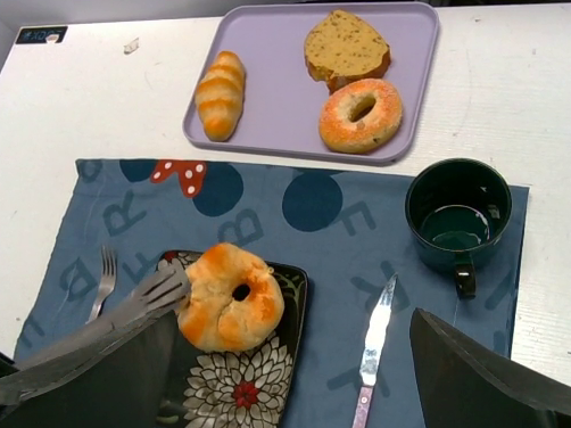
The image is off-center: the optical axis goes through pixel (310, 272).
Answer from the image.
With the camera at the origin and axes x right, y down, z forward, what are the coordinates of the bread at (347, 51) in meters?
0.044, -0.266, 0.536
